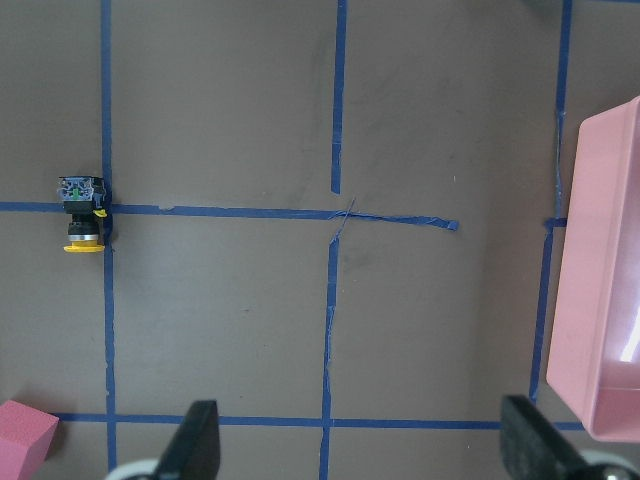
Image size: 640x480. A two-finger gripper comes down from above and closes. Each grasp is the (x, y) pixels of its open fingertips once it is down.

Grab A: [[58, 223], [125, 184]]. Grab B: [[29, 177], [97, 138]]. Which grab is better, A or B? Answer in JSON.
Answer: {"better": "A", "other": "misses"}

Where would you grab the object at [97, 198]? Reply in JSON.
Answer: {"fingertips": [[66, 215], [120, 210]]}

